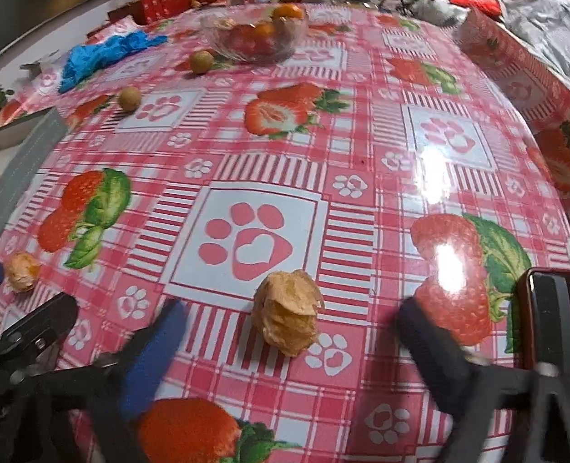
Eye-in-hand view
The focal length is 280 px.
Check whether the distance from the camera to pixel (297, 281) is below 250mm. Format: JSON

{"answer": true}

Please determine how far apart pixel (401, 350) and pixel (214, 297) are. Report lengths in millimetres. Format: JSON

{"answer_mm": 88}

Camera-wise, pixel (136, 373) or pixel (390, 118), which is closer? Format: JSON

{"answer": "pixel (136, 373)"}

Pixel (228, 415) nearer to the lens than pixel (214, 297)? Format: JSON

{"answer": true}

